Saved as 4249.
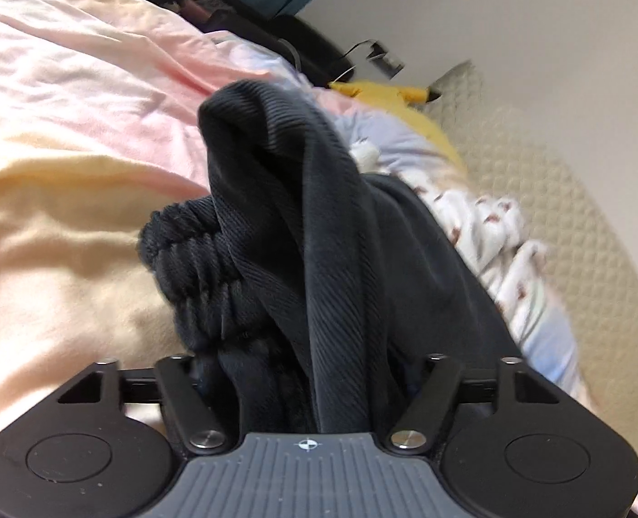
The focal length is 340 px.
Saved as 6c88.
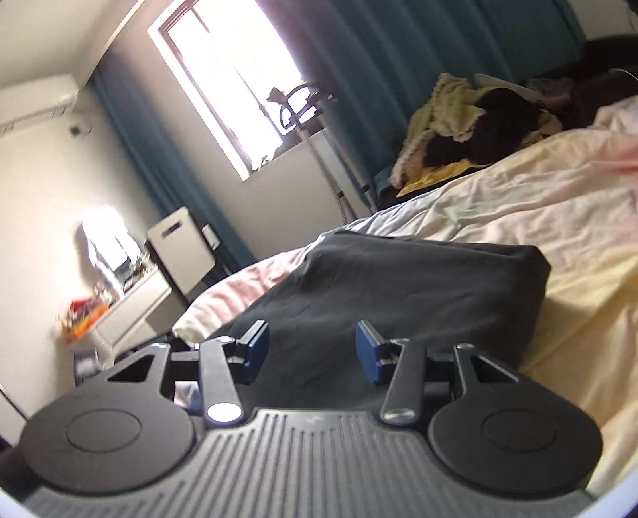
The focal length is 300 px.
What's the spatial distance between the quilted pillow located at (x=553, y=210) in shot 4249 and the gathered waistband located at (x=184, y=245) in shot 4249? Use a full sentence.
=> The Euclidean distance from the quilted pillow located at (x=553, y=210) in shot 4249 to the gathered waistband located at (x=184, y=245) in shot 4249 measures 105.0 cm.
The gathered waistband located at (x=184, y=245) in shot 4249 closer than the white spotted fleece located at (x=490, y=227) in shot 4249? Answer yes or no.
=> Yes.
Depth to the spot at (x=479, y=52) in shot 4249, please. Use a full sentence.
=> Relative to the camera, the spot at (x=479, y=52) in shot 4249 sits at a depth of 99.6 cm.
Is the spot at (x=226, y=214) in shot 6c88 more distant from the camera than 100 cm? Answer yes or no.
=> Yes.
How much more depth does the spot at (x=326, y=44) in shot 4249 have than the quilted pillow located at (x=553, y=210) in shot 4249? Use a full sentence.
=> The extra depth of the spot at (x=326, y=44) in shot 4249 over the quilted pillow located at (x=553, y=210) in shot 4249 is 43.1 cm.
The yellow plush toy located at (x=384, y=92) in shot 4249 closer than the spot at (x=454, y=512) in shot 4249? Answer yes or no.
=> No.
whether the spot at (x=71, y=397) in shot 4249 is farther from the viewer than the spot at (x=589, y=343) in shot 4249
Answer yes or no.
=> No.
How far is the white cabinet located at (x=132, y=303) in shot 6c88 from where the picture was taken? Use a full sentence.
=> The white cabinet located at (x=132, y=303) in shot 6c88 has a depth from the camera of 123.9 cm.
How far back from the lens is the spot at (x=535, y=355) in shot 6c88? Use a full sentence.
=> Looking through the camera, the spot at (x=535, y=355) in shot 6c88 is about 17.6 cm away.
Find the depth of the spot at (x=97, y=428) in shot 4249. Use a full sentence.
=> The z-distance from the camera to the spot at (x=97, y=428) in shot 4249 is 5.5 cm.
